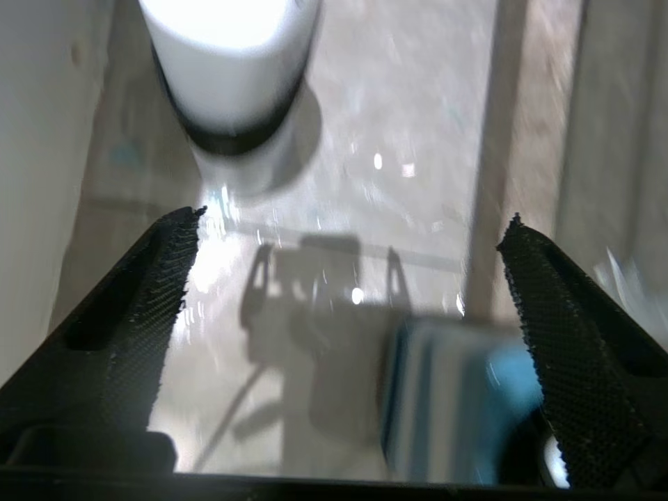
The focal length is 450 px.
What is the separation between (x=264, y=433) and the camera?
0.34 meters

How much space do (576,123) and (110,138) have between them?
0.36 m

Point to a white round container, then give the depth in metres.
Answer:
(229, 69), 0.138 metres

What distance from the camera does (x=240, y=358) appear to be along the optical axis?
1.093ft

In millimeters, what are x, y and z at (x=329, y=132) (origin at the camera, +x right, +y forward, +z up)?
(-3, 354, 93)

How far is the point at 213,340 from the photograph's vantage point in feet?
1.08

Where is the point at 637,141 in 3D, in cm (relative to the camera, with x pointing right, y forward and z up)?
(25.7, 38.9, 9.3)

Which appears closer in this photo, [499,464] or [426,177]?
[499,464]

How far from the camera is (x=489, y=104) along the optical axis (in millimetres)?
382

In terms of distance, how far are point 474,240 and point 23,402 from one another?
35.1cm

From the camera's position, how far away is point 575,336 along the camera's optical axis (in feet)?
0.30

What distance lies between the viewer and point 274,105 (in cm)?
18.0

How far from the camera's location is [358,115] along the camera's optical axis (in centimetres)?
36.1

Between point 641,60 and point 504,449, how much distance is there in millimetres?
366

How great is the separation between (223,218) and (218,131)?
0.508 ft

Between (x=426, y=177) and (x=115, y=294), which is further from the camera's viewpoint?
(x=426, y=177)

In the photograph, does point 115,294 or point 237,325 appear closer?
point 115,294

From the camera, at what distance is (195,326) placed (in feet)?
1.07
